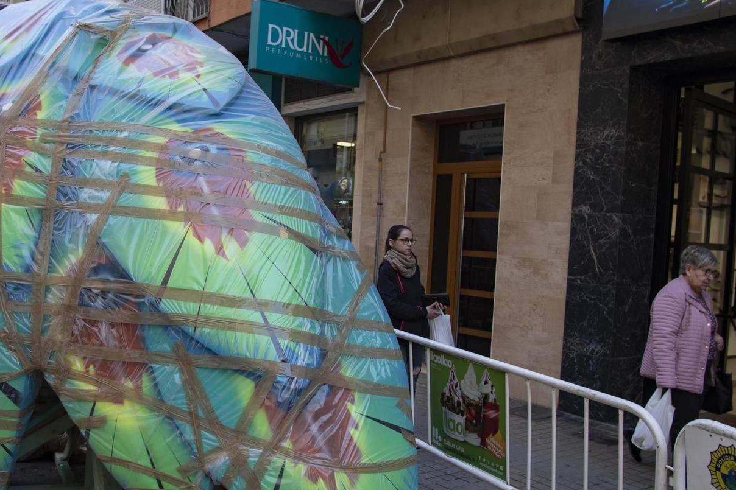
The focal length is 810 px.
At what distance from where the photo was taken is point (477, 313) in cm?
858

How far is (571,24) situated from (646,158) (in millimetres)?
1309

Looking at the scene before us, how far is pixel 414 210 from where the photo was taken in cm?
901

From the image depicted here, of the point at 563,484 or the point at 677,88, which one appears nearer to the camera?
the point at 563,484

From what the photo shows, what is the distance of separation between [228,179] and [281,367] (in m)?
0.80

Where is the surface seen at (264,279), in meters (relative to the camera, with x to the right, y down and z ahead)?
(-0.39, 0.13, 3.02)

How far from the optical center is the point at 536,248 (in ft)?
24.7

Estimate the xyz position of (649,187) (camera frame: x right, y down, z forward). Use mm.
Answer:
(2367, -480, 7203)

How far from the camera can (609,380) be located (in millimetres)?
7008

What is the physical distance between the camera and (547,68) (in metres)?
7.51

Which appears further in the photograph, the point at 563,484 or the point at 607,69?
the point at 607,69

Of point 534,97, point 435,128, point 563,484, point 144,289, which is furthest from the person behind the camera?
point 435,128

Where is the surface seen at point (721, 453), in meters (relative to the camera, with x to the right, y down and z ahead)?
(1.34, 0.80, 3.25)

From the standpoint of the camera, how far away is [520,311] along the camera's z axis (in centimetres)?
767

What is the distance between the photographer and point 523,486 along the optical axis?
5156 mm

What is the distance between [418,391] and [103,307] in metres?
2.74

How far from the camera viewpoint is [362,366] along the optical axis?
122 inches

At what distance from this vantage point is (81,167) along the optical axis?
323 cm

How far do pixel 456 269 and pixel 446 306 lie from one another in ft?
6.91

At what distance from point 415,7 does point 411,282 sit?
3754 millimetres

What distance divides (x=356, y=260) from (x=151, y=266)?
86cm

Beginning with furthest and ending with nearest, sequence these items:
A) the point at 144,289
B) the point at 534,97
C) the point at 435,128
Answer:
the point at 435,128 > the point at 534,97 > the point at 144,289

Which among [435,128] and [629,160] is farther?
[435,128]
